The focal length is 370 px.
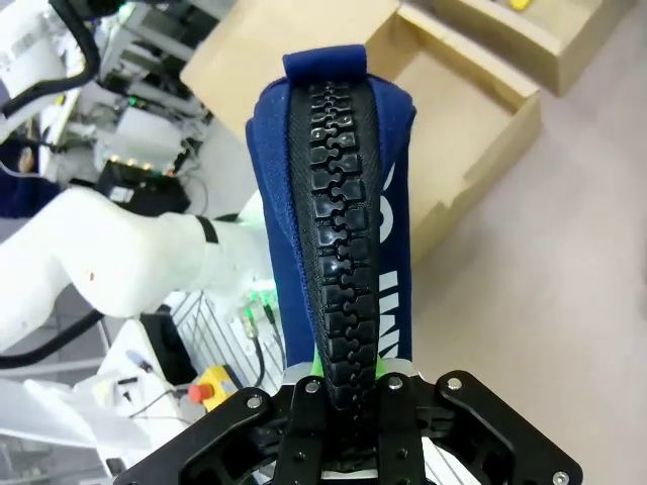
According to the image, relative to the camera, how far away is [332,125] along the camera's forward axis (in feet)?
0.315

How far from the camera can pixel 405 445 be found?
0.082 metres

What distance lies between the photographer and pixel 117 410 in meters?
0.764

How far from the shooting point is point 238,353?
71.1cm

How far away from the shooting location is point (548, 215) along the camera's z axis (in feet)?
1.062

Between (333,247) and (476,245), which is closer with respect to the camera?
(333,247)

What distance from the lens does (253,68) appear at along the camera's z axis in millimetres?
409

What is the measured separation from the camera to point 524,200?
33.9cm

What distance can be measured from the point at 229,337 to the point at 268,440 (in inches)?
25.96

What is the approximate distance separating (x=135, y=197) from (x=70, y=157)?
0.557 meters

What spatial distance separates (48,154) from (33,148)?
20.3 cm

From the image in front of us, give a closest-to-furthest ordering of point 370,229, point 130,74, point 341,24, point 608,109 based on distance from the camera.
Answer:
1. point 370,229
2. point 608,109
3. point 341,24
4. point 130,74

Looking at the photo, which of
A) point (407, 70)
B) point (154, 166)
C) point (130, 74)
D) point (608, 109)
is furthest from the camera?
point (154, 166)

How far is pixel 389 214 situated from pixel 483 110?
0.313 meters

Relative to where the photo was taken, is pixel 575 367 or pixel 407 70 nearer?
pixel 575 367

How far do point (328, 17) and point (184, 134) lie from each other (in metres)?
1.931

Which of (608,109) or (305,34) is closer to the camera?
(608,109)

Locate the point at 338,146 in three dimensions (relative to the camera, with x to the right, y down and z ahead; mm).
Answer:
(4, -27, 94)

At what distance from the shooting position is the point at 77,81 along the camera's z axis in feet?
1.221

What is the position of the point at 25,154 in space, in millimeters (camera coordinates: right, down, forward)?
(-1711, -551, 1564)

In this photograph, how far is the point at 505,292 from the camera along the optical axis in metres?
0.343

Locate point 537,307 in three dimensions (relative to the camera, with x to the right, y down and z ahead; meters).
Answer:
(0.214, 0.058, 0.324)

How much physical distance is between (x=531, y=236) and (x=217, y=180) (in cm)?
183.8
